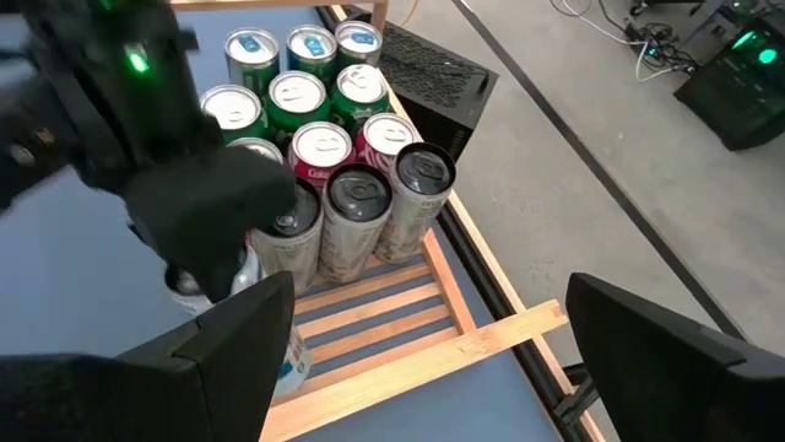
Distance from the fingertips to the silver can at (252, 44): thirty-eight centimetres.
